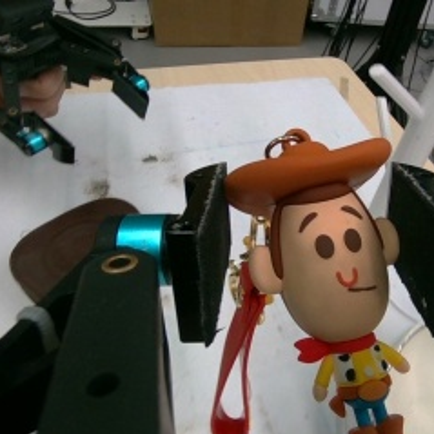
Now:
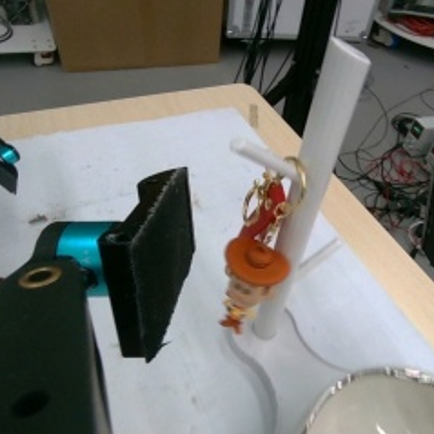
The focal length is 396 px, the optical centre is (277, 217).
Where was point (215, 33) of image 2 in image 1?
[300, 16]
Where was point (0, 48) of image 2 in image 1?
[104, 21]
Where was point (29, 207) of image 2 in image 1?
[143, 148]
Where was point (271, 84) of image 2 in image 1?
[355, 66]
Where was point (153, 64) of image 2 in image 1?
[237, 43]
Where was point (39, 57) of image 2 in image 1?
[136, 31]
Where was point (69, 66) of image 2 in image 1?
[162, 41]
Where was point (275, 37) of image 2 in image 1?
[362, 22]
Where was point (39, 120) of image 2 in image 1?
[150, 76]
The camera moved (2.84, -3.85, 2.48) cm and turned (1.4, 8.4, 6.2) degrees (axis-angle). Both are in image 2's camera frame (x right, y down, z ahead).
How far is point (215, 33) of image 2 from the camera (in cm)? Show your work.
Same point in image 1: (300, 16)
Lens distortion: small
Corrected for the turn = (300, 16) rotated by (-1.4, -8.4, -6.2) degrees = (221, 29)
Parallax in x = 221 - 215 = 6 px, too small to triangulate
Depth: about 189.3 cm
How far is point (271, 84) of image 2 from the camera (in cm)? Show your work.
Same point in image 1: (355, 66)
Lens distortion: small
Corrected for the turn = (355, 66) rotated by (-1.4, -8.4, -6.2) degrees = (280, 75)
Parallax in x = 280 - 271 = 9 px, too small to triangulate
Depth: about 189.7 cm
